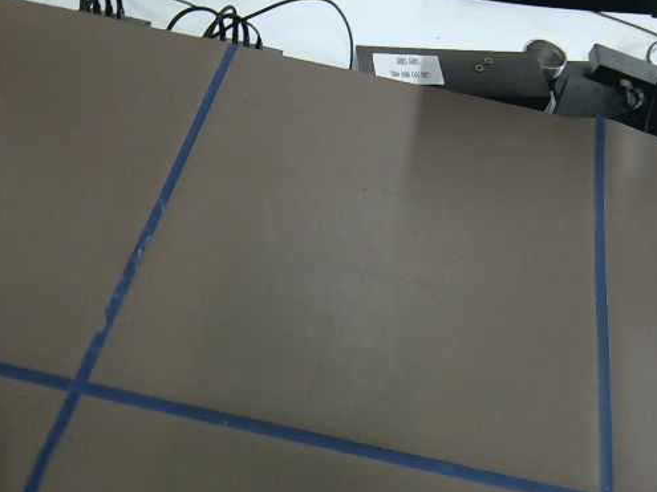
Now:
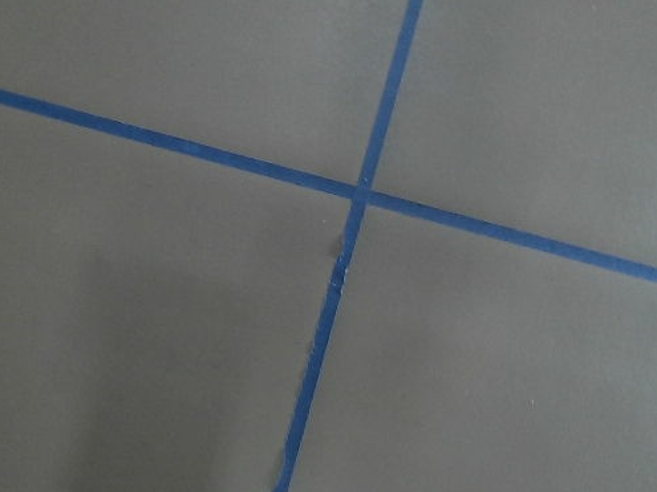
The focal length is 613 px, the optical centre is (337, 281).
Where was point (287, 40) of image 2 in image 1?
[509, 366]
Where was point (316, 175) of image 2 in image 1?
[563, 488]
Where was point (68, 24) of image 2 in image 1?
[324, 362]
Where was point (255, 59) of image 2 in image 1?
[486, 383]
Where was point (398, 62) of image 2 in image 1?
[604, 381]
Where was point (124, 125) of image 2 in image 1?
[384, 450]
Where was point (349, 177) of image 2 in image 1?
[592, 487]
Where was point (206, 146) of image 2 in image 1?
[460, 466]
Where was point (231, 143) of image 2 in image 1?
[482, 462]
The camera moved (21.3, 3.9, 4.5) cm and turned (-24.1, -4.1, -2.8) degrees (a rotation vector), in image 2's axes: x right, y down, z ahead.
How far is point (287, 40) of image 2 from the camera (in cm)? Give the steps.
Same point in image 1: (509, 366)
Lens distortion: small
Corrected for the turn = (509, 366) rotated by (24.1, 4.1, 2.8) degrees = (566, 112)
Disparity in x = 566 - 287 = 279 px
Pixels from centre = 566 - 337 = 229 px
Depth = (focal length * move right - pixels from centre * move ahead) / disparity = (613 * 21.3 - 229 * 4.5) / 279 = (13056.9 - 1030.5) / 279 = 12026.4 / 279 = 43.1 cm
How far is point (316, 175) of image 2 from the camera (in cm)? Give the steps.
Same point in image 1: (563, 488)
Lens distortion: small
Corrected for the turn = (563, 488) rotated by (24.1, 4.1, 2.8) degrees = (597, 236)
Disparity in x = 597 - 316 = 281 px
Pixels from centre = 597 - 337 = 260 px
Depth = (focal length * move right - pixels from centre * move ahead) / disparity = (613 * 21.3 - 260 * 4.5) / 281 = (13056.9 - 1170) / 281 = 11886.9 / 281 = 42.3 cm
